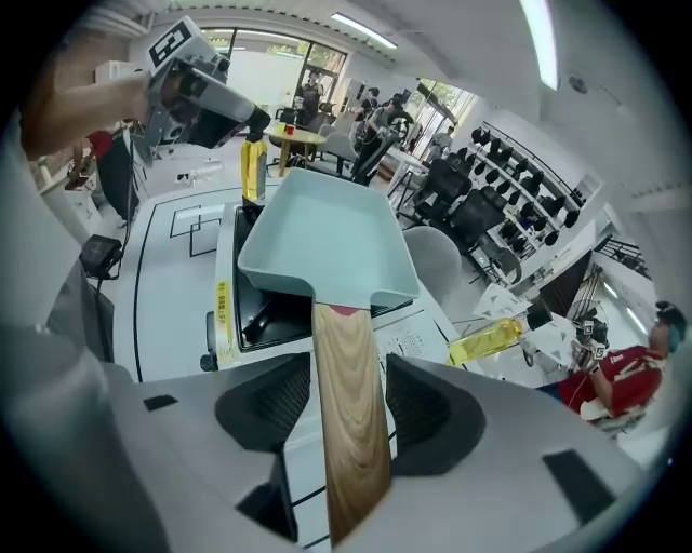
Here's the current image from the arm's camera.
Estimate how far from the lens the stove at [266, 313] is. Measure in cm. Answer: 14.8 centimetres
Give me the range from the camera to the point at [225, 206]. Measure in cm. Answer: 21.5 centimetres
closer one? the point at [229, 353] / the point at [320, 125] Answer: the point at [229, 353]
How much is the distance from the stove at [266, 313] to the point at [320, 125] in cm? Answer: 255.3 centimetres
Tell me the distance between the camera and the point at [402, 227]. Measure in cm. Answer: 219.5 centimetres
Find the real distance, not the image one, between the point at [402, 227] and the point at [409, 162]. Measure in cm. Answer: 93.3 centimetres
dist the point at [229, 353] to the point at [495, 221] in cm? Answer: 232.5 centimetres
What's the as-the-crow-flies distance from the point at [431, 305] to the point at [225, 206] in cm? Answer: 46.7 centimetres
